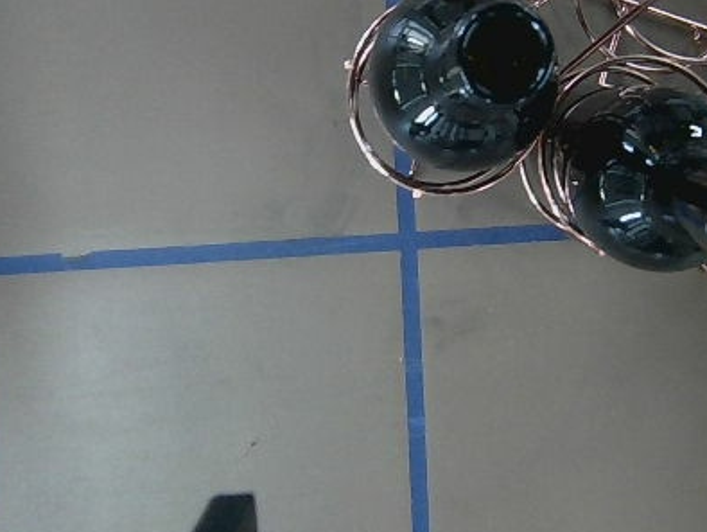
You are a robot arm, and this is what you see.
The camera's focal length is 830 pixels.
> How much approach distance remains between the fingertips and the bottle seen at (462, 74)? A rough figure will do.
It's 6 centimeters.
